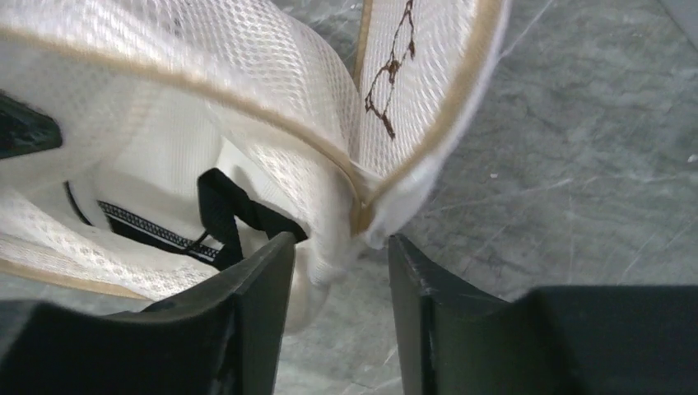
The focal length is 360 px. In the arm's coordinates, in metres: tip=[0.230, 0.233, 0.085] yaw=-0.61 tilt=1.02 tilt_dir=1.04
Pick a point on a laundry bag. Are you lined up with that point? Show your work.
Laundry bag: at (199, 139)
Spot straight below the gripper: (341, 240)
Gap right in the image: about -0.094 m
Gap up in the image: about 0.061 m
Image right, in the arm's axes = (cos(yaw), sin(yaw)) = (cos(-0.61), sin(-0.61)) = (0.820, -0.573)
Image up, in the arm's axes = (-sin(yaw), cos(yaw)) = (0.573, 0.820)
Move = gap right * image right + gap up * image up = -0.094 * (0.820, -0.573) + 0.061 * (0.573, 0.820) = (-0.042, 0.104) m
Goal = tip + move = (0.230, 0.233) + (-0.042, 0.104) = (0.188, 0.337) m
Distance to move = sqrt((-0.042)^2 + 0.104^2) = 0.112 m
Lined up (within 0.02 m)? 0.112 >= 0.02, so no
